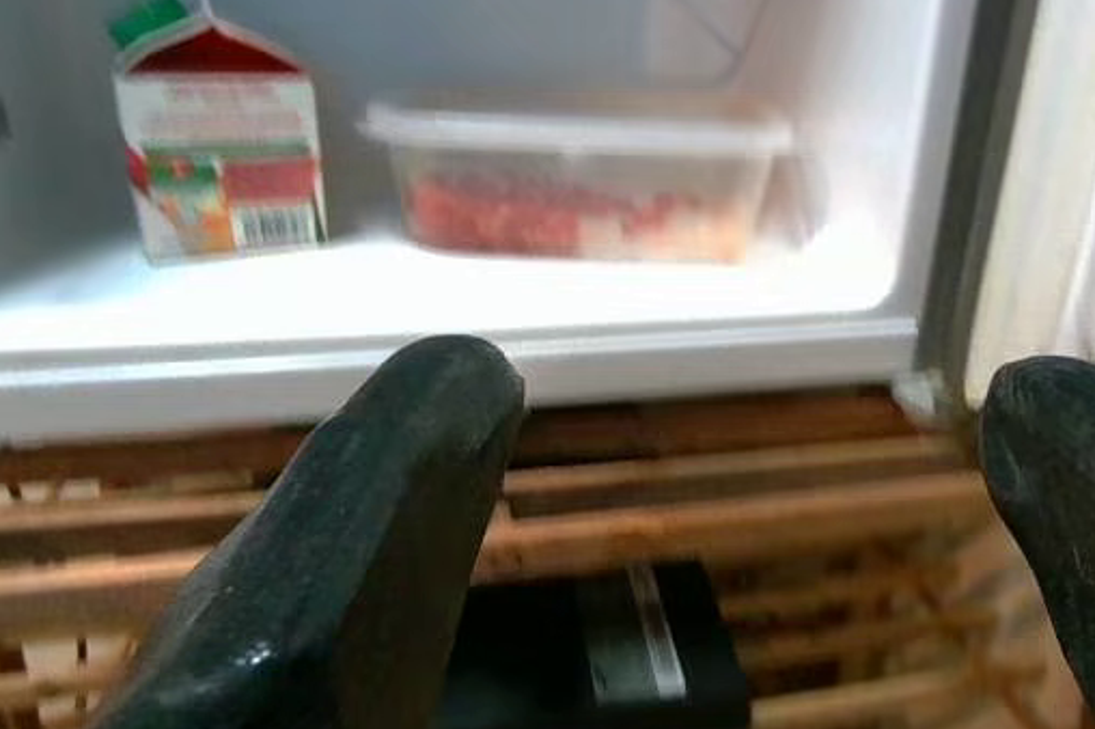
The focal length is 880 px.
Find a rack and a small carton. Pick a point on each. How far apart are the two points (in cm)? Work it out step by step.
Rack: at (798, 473), depth ≈ 31.7 cm
Small carton: at (214, 102), depth ≈ 33.4 cm
Gap in the image plane ≈ 26.1 cm
Depth gap = 33.4 − 31.7 = 1.7 cm
Total distance = √(gap in the image plane² + depth gap²) = √(26.1² + 1.7²) = 26.2 cm
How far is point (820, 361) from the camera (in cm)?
35.2
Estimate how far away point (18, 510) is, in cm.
26.5
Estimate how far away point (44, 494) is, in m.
0.289
